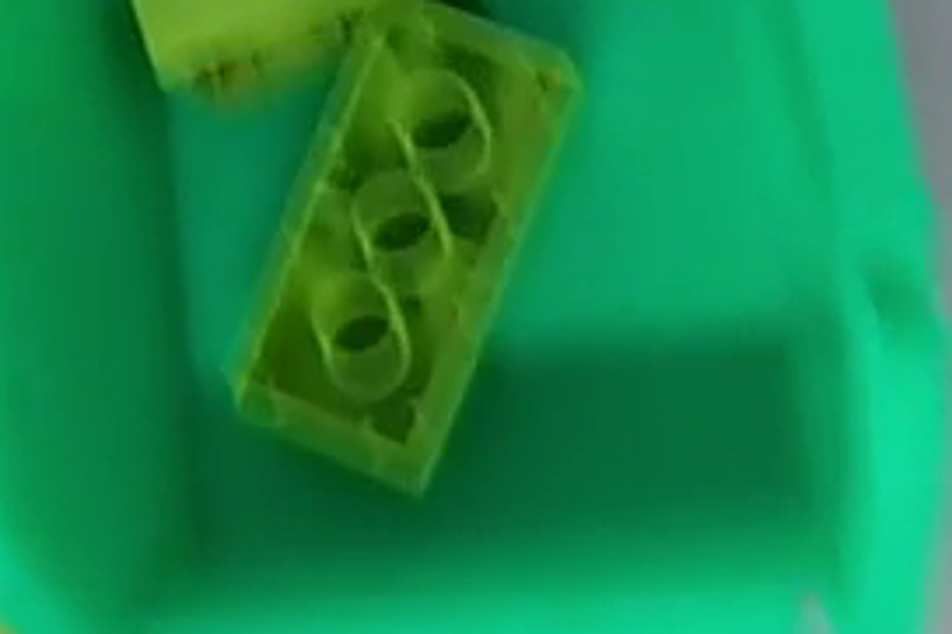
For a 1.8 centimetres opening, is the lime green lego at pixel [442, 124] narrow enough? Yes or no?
no
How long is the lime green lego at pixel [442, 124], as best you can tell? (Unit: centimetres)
It measures roughly 6.4 centimetres.
